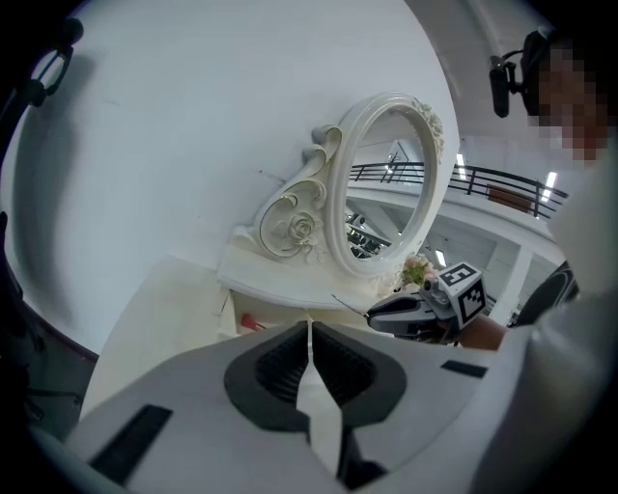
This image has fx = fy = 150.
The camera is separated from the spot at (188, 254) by 27.1 cm.
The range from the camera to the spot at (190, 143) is 20.0 cm.
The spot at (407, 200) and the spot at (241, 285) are 369.5 cm apart.
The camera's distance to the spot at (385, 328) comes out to 19.9 cm.
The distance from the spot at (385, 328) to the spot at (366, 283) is 33.5 cm.
